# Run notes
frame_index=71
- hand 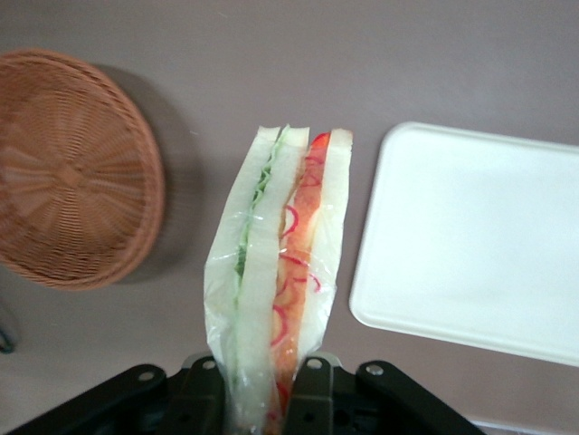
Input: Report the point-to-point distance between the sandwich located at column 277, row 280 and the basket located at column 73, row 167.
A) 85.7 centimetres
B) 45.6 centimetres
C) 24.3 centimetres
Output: B
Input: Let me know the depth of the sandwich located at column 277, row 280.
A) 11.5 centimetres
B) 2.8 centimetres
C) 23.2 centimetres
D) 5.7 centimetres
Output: A
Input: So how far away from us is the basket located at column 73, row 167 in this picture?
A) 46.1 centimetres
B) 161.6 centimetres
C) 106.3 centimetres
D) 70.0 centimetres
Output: A
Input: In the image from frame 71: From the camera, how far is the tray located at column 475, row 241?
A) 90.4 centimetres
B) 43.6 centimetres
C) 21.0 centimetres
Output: B
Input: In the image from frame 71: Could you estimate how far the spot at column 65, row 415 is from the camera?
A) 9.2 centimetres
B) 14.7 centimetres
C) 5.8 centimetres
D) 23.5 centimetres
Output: A
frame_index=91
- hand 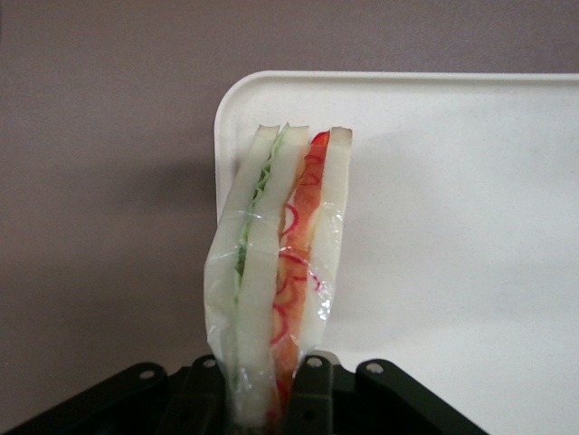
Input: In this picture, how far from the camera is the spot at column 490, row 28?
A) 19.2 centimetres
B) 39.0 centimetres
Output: A
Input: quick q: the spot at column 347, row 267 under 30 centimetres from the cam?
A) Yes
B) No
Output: A
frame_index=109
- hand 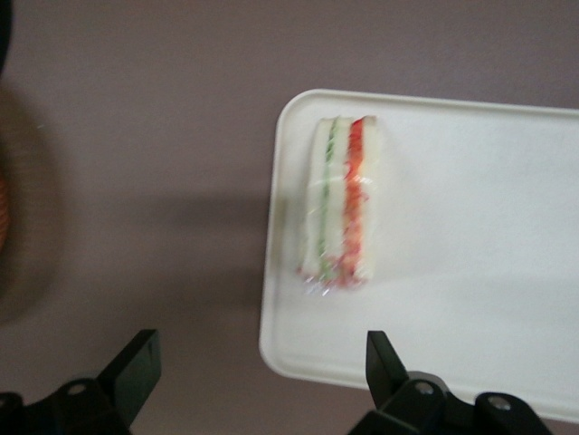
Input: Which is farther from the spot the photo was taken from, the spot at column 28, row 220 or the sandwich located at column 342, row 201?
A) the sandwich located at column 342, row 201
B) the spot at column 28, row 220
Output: B
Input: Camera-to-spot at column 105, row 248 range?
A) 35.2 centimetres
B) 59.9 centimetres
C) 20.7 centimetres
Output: A
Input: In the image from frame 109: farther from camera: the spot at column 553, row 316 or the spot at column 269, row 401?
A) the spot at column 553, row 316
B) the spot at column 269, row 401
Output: B
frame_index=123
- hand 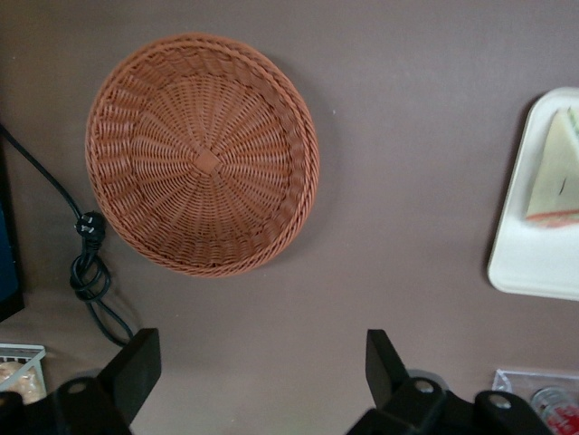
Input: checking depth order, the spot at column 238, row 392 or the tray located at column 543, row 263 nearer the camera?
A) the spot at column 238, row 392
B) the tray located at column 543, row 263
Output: B
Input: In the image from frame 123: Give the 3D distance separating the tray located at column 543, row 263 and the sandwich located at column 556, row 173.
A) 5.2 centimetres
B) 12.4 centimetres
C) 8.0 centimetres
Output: B
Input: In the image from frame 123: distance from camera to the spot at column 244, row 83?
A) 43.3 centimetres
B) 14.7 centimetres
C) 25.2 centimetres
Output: A
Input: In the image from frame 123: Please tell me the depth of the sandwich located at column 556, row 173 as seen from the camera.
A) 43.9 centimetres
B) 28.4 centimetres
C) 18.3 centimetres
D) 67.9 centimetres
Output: A
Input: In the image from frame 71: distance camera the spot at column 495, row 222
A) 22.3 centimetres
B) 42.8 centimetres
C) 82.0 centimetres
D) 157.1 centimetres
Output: B
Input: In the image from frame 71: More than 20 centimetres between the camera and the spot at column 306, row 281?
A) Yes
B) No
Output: B
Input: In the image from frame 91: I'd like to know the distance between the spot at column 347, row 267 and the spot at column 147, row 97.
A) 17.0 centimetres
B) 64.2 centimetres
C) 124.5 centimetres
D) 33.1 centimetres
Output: A
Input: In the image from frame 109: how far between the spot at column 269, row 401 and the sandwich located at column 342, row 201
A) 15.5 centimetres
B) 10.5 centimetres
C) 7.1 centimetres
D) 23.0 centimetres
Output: D
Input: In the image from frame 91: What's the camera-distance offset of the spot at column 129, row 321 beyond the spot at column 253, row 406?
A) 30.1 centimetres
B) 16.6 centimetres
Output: B
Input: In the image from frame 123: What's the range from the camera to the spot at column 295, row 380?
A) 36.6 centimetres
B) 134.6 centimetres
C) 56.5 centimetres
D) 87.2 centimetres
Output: C
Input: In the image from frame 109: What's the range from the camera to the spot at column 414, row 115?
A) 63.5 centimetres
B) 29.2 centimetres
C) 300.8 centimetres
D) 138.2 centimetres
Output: B
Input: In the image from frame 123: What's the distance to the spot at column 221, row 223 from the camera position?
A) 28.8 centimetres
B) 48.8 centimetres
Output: B
